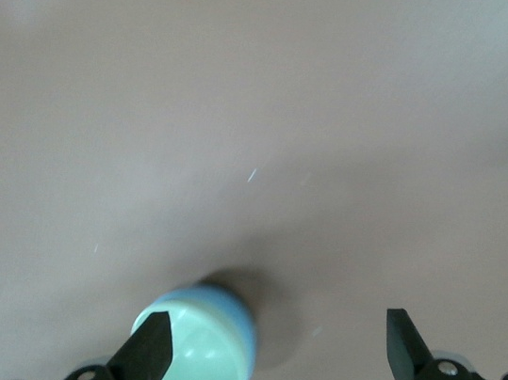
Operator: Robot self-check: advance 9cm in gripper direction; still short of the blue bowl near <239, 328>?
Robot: Yep.
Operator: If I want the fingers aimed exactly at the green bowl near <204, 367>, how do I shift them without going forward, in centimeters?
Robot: Left 9.4cm / down 16.1cm.
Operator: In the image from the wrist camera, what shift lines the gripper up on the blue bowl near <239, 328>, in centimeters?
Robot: Left 5.4cm / down 11.6cm.
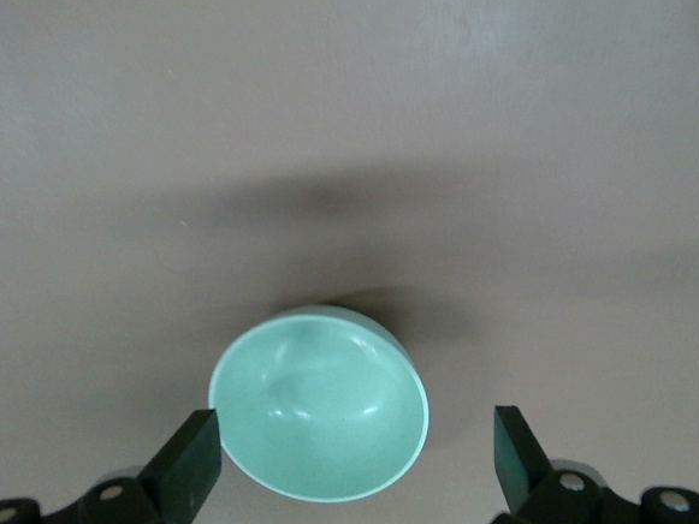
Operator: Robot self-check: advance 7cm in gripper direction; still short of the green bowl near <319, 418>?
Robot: Yep.
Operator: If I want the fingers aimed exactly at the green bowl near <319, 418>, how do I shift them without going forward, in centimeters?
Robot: Left 3.7cm / down 8.2cm.
